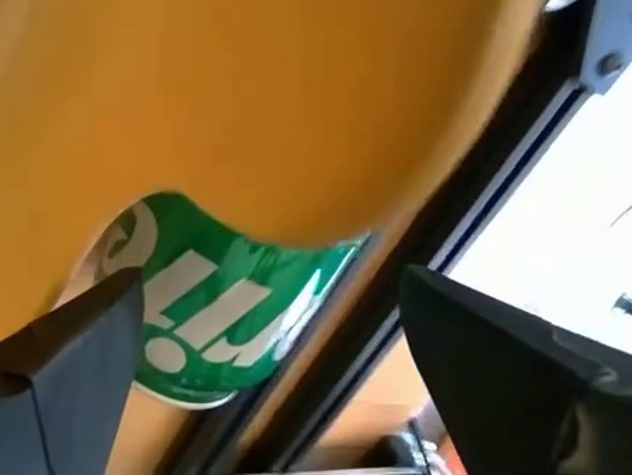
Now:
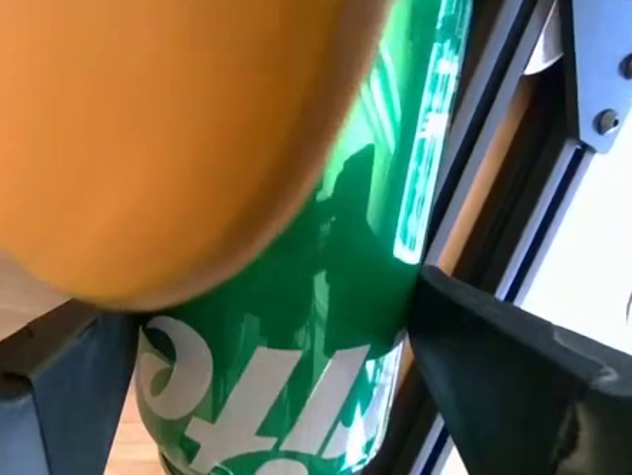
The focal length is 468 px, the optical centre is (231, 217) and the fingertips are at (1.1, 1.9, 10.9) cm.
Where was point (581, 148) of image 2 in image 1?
[578, 89]
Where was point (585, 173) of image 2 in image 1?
[576, 113]
